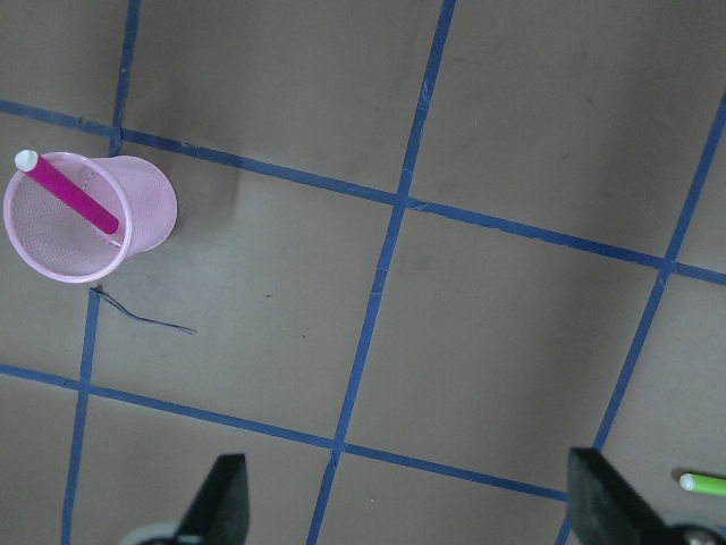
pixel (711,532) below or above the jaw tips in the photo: below
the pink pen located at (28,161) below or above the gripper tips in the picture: above
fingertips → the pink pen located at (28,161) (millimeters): 314
